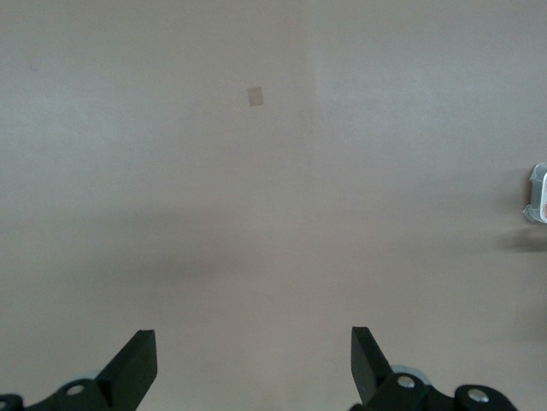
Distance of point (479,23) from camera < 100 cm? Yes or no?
yes
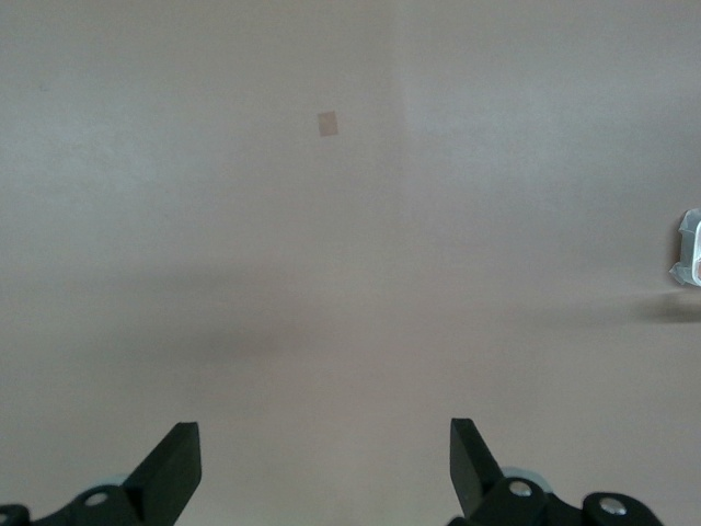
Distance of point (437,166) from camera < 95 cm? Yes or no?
yes
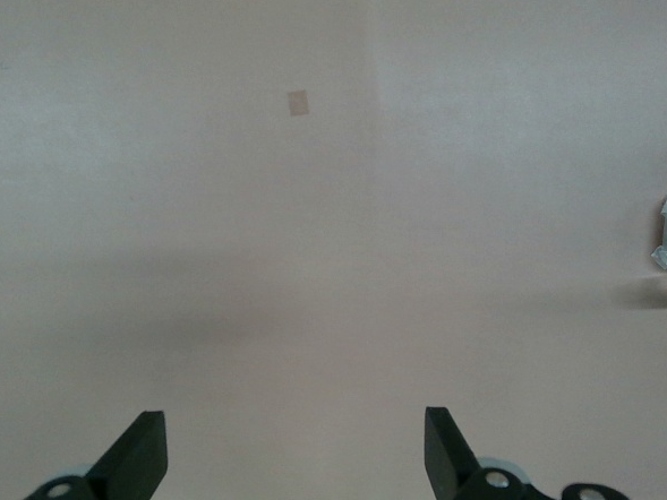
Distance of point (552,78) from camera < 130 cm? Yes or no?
yes
